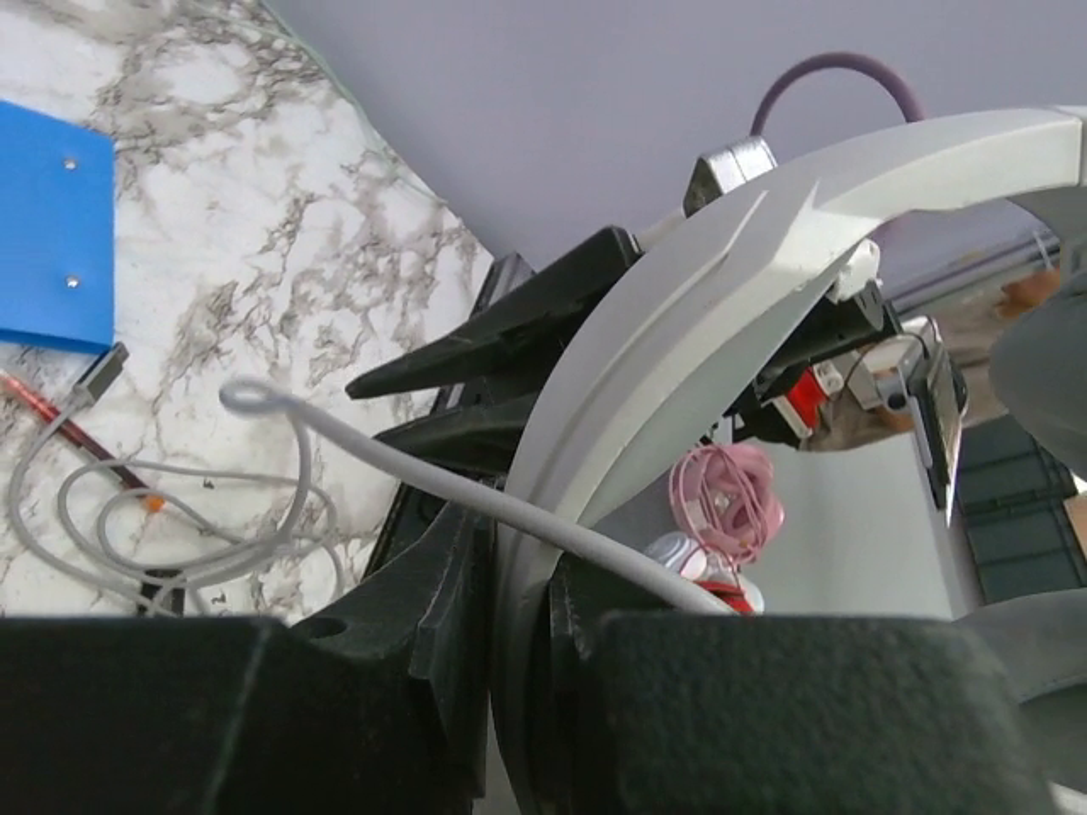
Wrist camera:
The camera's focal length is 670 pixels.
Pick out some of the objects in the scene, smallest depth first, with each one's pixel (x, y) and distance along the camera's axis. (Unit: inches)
1. red pen: [46, 411]; 15.5 in
2. grey cable: [148, 586]; 16.0 in
3. blue plastic folder: [56, 177]; 17.0 in
4. pink cable spool: [722, 498]; 40.6 in
5. grey storage crate: [1013, 493]; 89.1 in

